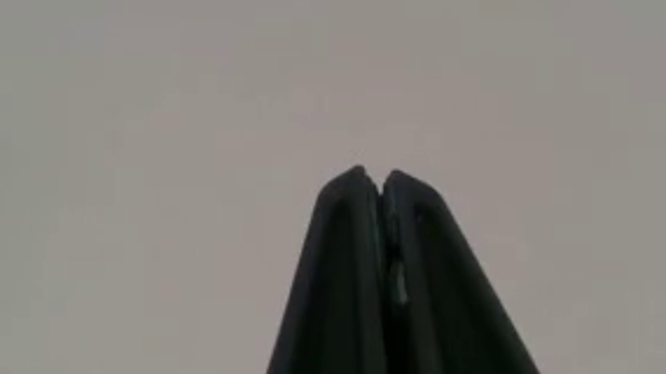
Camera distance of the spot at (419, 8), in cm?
Around 60.5 cm.

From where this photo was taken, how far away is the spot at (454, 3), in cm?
Around 61.1 cm.

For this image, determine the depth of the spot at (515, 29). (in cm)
Around 58.2 cm.

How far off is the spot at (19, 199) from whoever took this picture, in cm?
Around 44.3 cm.

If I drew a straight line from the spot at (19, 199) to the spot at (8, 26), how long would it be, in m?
Around 0.207 m.

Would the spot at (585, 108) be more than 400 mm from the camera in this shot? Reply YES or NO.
YES.

